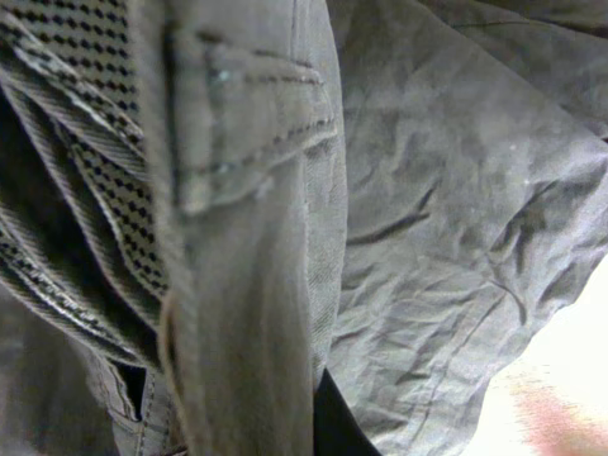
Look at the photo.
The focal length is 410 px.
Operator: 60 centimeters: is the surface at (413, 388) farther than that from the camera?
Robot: no
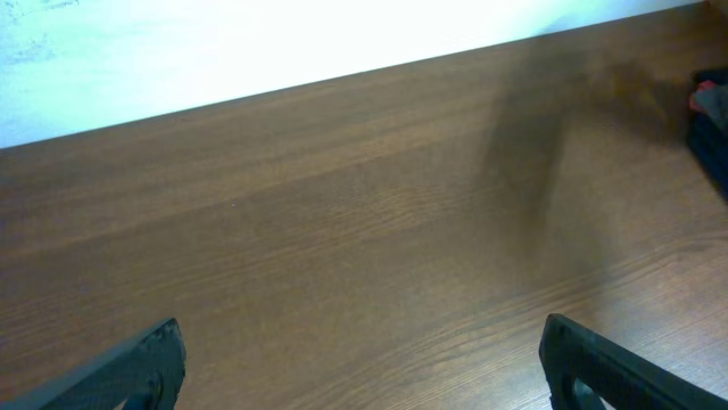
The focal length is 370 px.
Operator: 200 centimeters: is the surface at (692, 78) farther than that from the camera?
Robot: no
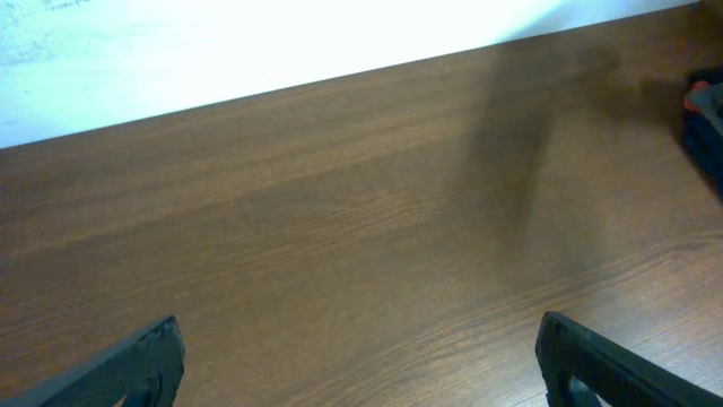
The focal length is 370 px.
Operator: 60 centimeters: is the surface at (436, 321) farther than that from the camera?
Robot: no
